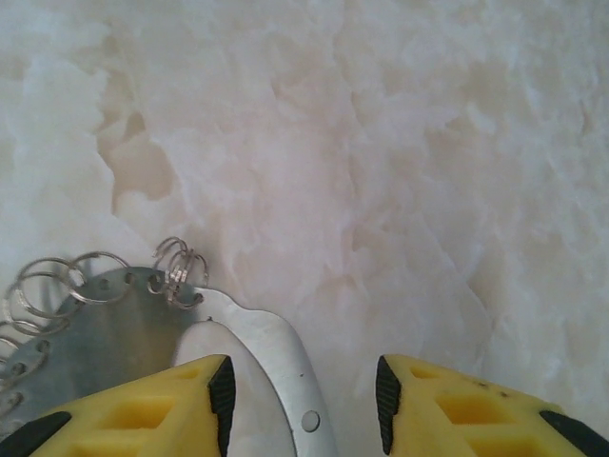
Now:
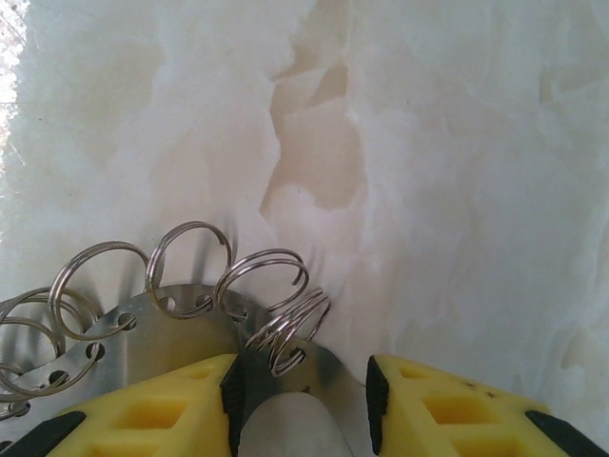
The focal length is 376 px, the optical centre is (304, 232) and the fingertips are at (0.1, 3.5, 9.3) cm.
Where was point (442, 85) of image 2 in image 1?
[208, 105]
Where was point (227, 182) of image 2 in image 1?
[84, 202]
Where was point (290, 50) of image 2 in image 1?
[99, 113]
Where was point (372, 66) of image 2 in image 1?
[158, 107]
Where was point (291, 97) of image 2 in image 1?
[110, 140]
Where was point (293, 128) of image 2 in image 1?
[117, 158]
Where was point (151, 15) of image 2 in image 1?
out of view
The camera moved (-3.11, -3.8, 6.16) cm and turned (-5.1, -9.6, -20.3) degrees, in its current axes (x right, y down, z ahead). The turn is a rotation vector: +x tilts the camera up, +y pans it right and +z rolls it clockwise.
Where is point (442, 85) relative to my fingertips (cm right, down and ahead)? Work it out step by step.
Match in image 1: (208, 105)
Lens distortion: small
Without the rotation = (208, 105) rotated by (5.1, 9.6, 20.3) degrees = (326, 55)
Disparity in x = 326 - 442 = -116 px
Pixels from centre = 326 - 304 = 22 px
Depth = (focal length × move right - pixels from centre × move ahead) / disparity = (376 × (-3.11) - 22 × 6.16) / (-116) = (-1169.36 - 135.52) / (-116) = -1304.88 / (-116) = 11.2 cm
Right of the camera = (x - centre x) × depth / focal length = (442 - 304) × 11.2 / 376 = 4.1 cm
Down from the camera = (y - centre y) × depth / focal length = (85 - 232) × 11.2 / 376 = -4.4 cm
Offset = (right, down, depth) - fingertips = (4.1, -4.4, 11.2) - (0.1, 3.5, 9.3) = (4.0, -7.9, 1.9) cm
Between the fingers? no
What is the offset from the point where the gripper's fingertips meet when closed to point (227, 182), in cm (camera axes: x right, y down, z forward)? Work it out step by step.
Match in image 1: (84, 202)
Lens distortion: small
Without the rotation = (84, 202) rotated by (5.1, 9.6, 20.3) degrees = (185, 112)
Disparity in y = 112 - 182 = -70 px
Pixels from centre = 112 - 232 = -120 px
Depth = (focal length × move down - pixels from centre × move ahead) / disparity = (376 × (-3.8) - (-120) × 6.16) / (-70) = (-1428.8 - (-739.2)) / (-70) = -689.6 / (-70) = 9.9 cm
Right of the camera = (x - centre x) × depth / focal length = (227 - 304) × 9.9 / 376 = -2.0 cm
Down from the camera = (y - centre y) × depth / focal length = (182 - 232) × 9.9 / 376 = -1.3 cm
Offset = (right, down, depth) - fingertips = (-2.0, -1.3, 9.9) - (0.1, 3.5, 9.3) = (-2.1, -4.8, 0.6) cm
Between the fingers? no
